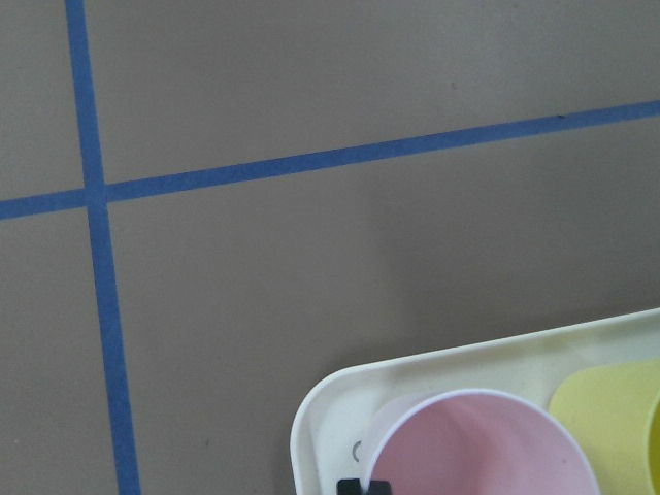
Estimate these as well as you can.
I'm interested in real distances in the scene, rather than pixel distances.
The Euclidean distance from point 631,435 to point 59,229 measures 11 inches.
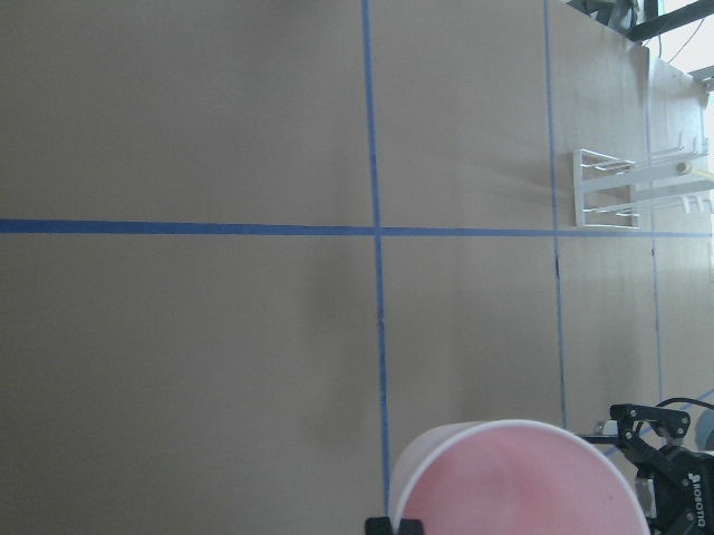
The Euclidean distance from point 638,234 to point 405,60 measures 27 inches.
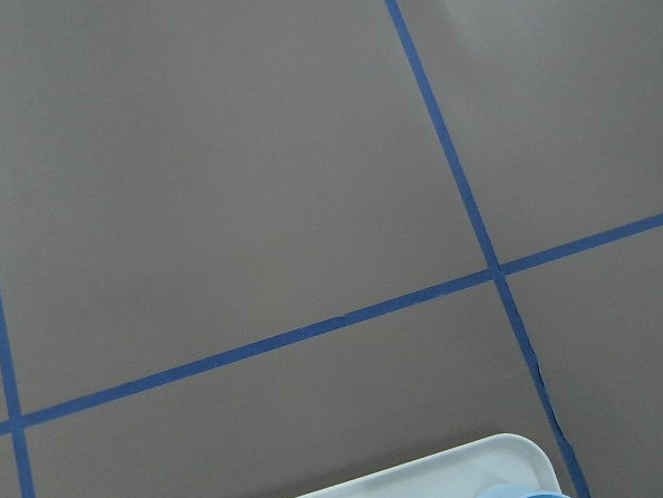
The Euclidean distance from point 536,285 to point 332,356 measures 7 inches.
